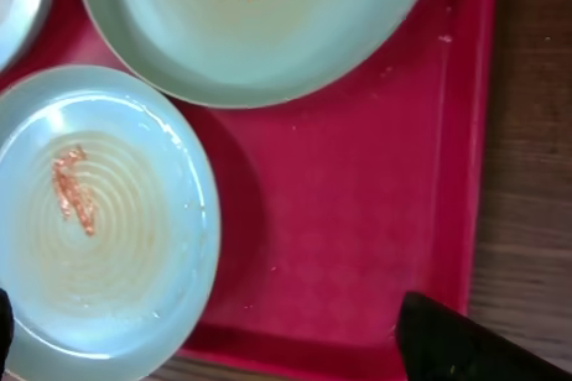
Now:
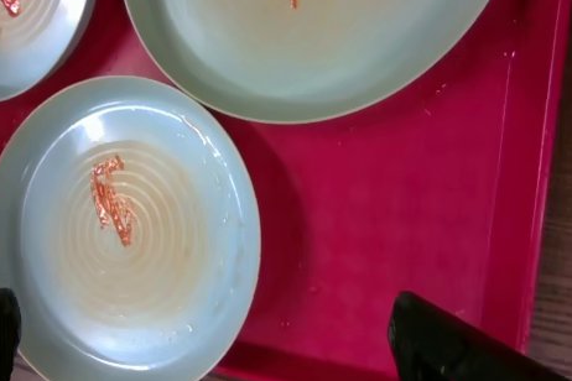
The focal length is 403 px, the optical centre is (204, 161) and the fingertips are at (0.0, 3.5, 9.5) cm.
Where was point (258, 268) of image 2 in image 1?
[218, 250]
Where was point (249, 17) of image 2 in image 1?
[205, 7]
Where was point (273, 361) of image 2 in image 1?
[236, 341]
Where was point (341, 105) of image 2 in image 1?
[294, 89]
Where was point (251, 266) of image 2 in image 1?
[212, 248]
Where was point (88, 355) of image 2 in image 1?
[51, 346]
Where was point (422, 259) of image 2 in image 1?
[374, 235]
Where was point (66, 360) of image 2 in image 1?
[28, 352]
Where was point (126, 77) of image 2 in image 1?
[86, 67]
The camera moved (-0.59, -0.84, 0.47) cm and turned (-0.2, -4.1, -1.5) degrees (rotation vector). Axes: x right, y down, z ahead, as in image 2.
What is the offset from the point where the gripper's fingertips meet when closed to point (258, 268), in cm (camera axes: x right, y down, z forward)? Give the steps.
Same point in image 1: (218, 250)
Lens distortion: small
With the camera's turn undone = (218, 250) rotated by (0.2, 4.1, 1.5) degrees = (245, 250)
Parallax in y = 250 − 268 = -18 px
Pixels from centre = 250 − 161 = 89 px
Depth = (focal length × move down − pixels from centre × move ahead) ÷ parallax = (403 × (-0.84) − 89 × 0.47) ÷ (-18) = (-338.52 − 41.83) ÷ (-18) = -380.35 ÷ (-18) = 21.1 cm
Right of the camera = (x − centre x) × depth ÷ focal length = (258 − 204) × 21.1 ÷ 403 = 2.8 cm
Down from the camera = (y − centre y) × depth ÷ focal length = (268 − 161) × 21.1 ÷ 403 = 5.6 cm
Offset = (right, down, depth) − fingertips = (2.8, 5.6, 21.1) − (0.0, 3.5, 9.5) = (2.8, 2.1, 11.6) cm
Is that point where the fingertips would close? no
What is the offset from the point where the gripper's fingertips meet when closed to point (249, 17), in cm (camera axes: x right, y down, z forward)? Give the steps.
Same point in image 1: (205, 7)
Lens distortion: small
With the camera's turn undone = (205, 7) rotated by (0.2, 4.1, 1.5) degrees = (238, 5)
Parallax in y = 5 − 17 = -12 px
Pixels from centre = 5 − 161 = -156 px
Depth = (focal length × move down − pixels from centre × move ahead) ÷ parallax = (403 × (-0.84) − (-156) × 0.47) ÷ (-12) = (-338.52 − (-73.32)) ÷ (-12) = -265.2 ÷ (-12) = 22.1 cm
Right of the camera = (x − centre x) × depth ÷ focal length = (249 − 204) × 22.1 ÷ 403 = 2.5 cm
Down from the camera = (y − centre y) × depth ÷ focal length = (17 − 161) × 22.1 ÷ 403 = -7.9 cm
Offset = (right, down, depth) − fingertips = (2.5, -7.9, 22.1) − (0.0, 3.5, 9.5) = (2.5, -11.4, 12.6) cm
Is that point where the fingertips would close? no
